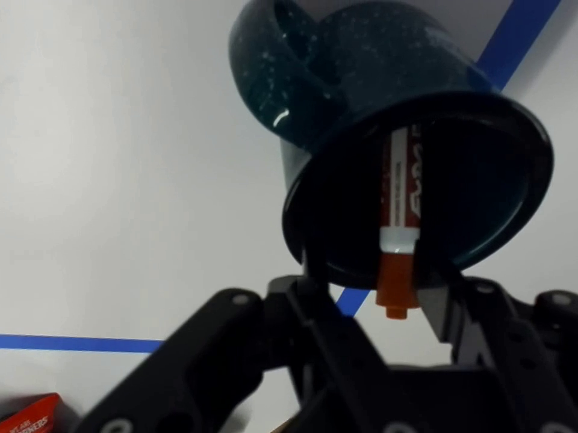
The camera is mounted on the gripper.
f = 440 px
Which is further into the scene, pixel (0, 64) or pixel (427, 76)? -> pixel (0, 64)
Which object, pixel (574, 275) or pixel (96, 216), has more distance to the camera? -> pixel (574, 275)
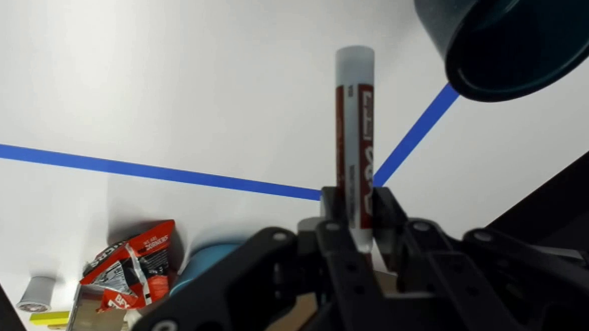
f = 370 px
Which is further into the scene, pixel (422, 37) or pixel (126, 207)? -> pixel (126, 207)
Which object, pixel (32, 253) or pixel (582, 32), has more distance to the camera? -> pixel (32, 253)
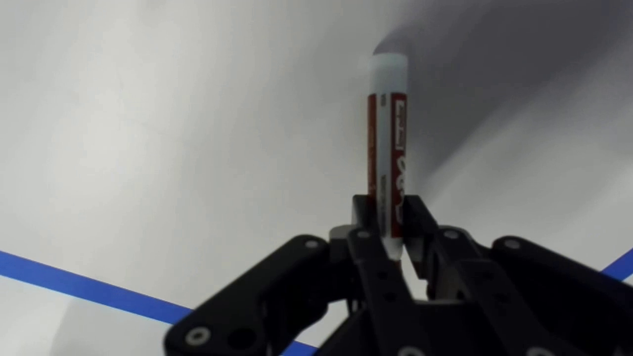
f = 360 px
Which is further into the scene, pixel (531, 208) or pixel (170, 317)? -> pixel (170, 317)
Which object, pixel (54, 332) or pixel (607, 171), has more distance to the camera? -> pixel (54, 332)
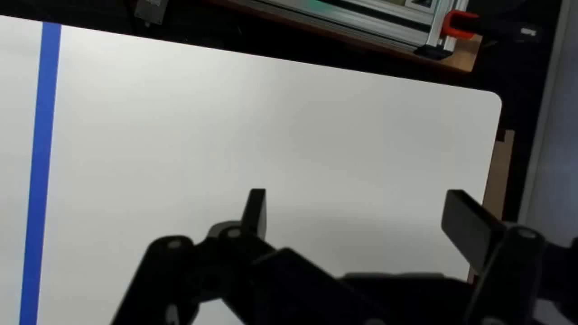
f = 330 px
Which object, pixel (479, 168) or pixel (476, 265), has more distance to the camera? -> pixel (479, 168)
